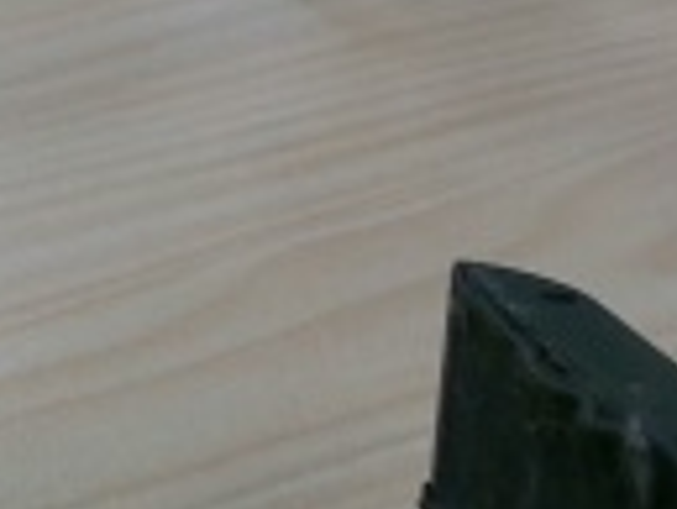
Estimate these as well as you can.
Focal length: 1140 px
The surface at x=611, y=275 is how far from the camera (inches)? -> 8.4 inches.
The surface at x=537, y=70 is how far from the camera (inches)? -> 10.5 inches.
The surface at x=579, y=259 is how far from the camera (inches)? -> 8.5 inches.
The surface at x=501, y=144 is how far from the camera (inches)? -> 9.5 inches.
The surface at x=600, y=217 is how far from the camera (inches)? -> 8.9 inches.
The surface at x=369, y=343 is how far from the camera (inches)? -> 7.4 inches.
